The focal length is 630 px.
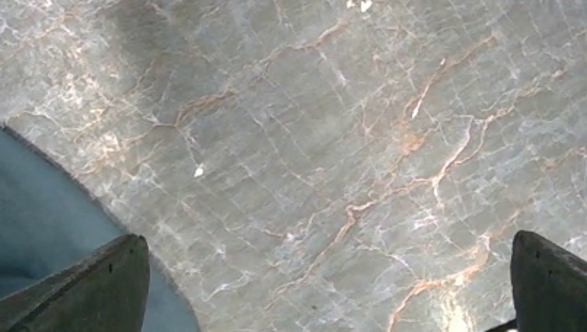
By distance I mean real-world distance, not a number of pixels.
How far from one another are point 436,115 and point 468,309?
124 mm

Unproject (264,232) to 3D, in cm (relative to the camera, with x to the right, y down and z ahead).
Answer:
(-1.4, 3.4, 32.3)

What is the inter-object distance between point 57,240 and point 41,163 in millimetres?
35

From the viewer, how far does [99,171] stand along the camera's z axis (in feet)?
0.97

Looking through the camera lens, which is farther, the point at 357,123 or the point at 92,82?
the point at 357,123

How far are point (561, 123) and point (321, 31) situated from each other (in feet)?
0.47

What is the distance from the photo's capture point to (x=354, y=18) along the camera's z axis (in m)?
0.29

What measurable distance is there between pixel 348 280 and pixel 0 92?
0.633 ft

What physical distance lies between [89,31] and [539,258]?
216mm

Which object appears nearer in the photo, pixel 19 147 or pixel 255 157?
pixel 19 147

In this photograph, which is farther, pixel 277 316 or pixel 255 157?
pixel 277 316

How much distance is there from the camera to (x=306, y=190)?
0.32m

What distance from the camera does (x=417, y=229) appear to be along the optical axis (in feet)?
1.11

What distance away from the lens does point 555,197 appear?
0.35 metres

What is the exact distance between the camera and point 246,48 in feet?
0.95

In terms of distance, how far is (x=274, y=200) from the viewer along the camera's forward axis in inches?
12.51

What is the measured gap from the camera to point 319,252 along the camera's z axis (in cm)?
33.3

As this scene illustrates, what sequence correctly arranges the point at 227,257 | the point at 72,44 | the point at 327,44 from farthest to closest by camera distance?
the point at 227,257 > the point at 327,44 > the point at 72,44

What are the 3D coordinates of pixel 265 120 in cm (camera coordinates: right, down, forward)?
(-1.3, -2.2, 30.3)

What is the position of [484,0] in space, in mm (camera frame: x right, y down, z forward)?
(94, -81, 302)

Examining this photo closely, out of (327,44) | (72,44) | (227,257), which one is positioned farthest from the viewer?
(227,257)

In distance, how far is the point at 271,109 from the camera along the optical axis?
301 mm

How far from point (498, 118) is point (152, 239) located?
18.8cm
